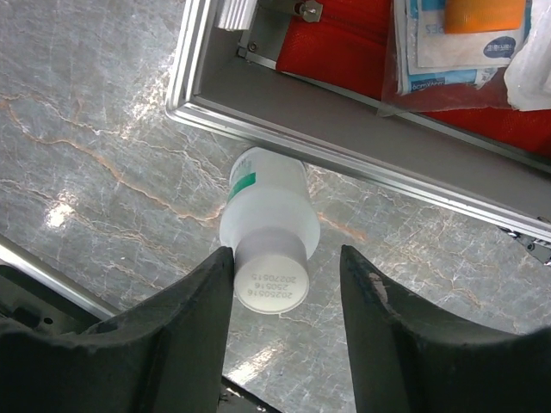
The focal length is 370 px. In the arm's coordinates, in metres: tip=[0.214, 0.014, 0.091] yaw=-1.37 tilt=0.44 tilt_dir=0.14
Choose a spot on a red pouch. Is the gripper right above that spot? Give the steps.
Red pouch: pixel (334, 47)
Spot straight below the gripper: (285, 254)
Offset right in the image ≈ 0.024 m
Offset up in the image ≈ 0.075 m
Image right, in the arm's axes = (cos(yaw), sin(yaw)) = (cos(-1.37), sin(-1.37)) = (0.199, -0.980)
Image up, in the arm's axes = (-sin(yaw), cos(yaw)) = (0.980, 0.199)
Move = offset right × image right + offset up × image up = 0.024 × (0.199, -0.980) + 0.075 × (0.980, 0.199) = (0.078, -0.009) m
Target = tip + move = (0.214, 0.014) + (0.078, -0.009) = (0.292, 0.005) m
Length of the move = √(0.078² + (-0.009)²) = 0.079 m
Lined up (within 0.02 m)? 0.079 ≥ 0.02, so no
